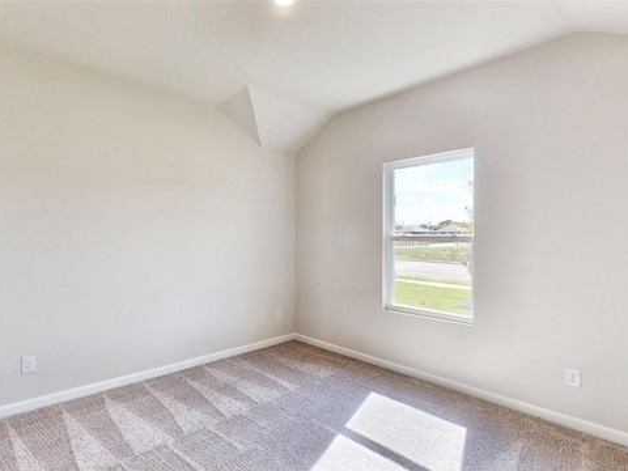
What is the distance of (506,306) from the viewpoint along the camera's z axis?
9.08 feet

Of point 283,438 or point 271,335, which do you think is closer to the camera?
point 283,438

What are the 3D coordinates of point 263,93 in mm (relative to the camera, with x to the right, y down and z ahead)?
(-466, -1285, 3308)

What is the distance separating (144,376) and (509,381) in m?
2.87

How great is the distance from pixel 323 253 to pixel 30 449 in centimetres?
286

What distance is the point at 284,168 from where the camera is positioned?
4201 mm

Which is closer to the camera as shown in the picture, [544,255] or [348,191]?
[544,255]

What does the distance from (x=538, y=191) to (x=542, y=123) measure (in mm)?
457

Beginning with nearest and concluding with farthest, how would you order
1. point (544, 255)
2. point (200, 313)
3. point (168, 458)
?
point (168, 458), point (544, 255), point (200, 313)

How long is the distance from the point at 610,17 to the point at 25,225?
3.85 metres

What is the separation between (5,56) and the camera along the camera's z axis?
2378mm

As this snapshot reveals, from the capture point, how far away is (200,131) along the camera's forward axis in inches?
135

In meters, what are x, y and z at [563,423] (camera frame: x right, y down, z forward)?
(1.60, 1.22, 2.51)

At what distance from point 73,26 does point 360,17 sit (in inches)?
69.7

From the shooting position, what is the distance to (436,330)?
315 cm

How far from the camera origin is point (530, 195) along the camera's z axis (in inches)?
104

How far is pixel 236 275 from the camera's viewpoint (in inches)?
148

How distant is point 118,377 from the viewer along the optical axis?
115 inches

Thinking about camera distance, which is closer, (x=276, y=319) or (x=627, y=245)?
(x=627, y=245)

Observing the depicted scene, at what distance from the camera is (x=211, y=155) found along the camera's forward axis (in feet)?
11.5

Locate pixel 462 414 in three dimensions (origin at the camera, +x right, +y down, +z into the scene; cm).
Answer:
(101, 123, 262)

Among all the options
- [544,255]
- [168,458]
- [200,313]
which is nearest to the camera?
[168,458]

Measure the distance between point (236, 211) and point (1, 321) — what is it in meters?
2.08
